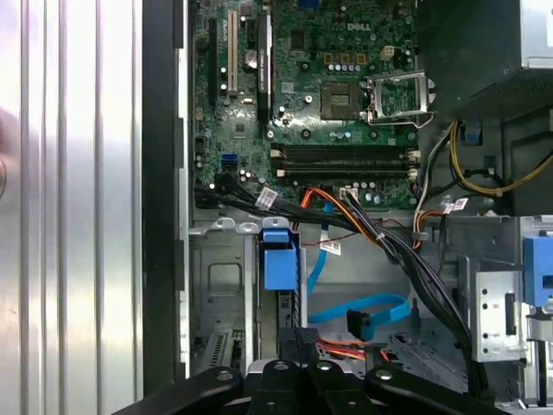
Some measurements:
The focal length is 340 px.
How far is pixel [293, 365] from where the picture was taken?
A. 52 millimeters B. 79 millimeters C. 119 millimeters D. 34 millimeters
C
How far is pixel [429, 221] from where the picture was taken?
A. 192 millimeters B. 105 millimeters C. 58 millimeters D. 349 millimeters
D
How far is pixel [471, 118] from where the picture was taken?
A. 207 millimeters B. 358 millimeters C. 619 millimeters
B
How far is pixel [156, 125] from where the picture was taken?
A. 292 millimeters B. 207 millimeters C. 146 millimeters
B
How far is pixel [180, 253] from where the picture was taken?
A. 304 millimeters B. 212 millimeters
B
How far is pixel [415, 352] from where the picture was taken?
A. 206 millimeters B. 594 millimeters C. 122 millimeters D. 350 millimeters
D
